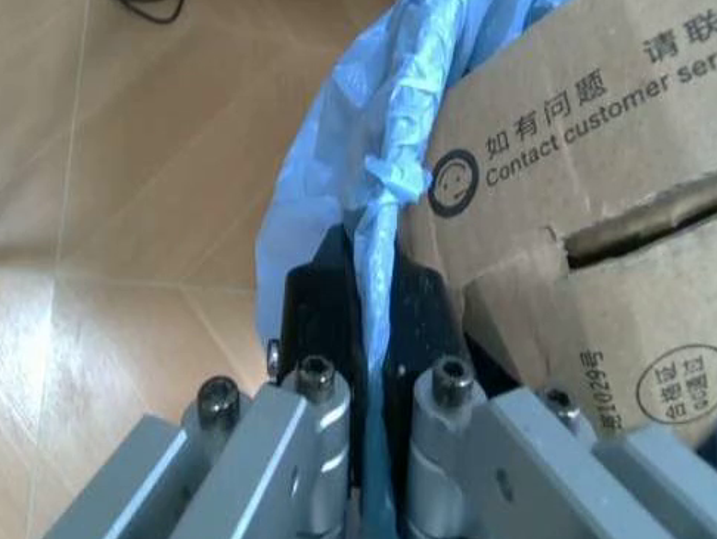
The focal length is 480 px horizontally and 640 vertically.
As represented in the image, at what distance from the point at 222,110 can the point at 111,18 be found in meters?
0.23

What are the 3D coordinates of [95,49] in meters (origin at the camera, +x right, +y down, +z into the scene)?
(-0.471, -0.295, 0.817)

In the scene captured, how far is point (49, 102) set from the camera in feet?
2.54

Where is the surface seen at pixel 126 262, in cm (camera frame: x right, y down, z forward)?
(-39.2, -0.9, 78.3)

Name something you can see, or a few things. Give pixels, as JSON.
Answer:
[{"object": "brown printed cardboard box", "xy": [601, 195]}]

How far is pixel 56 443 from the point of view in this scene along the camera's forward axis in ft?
2.31

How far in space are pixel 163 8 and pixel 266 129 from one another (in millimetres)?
259

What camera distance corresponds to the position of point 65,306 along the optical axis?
737 millimetres

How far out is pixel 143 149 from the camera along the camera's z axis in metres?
0.82

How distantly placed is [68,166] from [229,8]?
38.3 cm

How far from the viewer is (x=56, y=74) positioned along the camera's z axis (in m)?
0.79

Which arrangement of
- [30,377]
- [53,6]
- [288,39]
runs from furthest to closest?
[288,39] > [53,6] > [30,377]

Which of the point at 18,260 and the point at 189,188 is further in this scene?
the point at 189,188

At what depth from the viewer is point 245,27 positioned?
0.93m

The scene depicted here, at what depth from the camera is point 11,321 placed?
0.70 meters

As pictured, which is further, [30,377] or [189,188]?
[189,188]

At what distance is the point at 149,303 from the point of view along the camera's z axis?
787 mm

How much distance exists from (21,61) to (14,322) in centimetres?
33.7
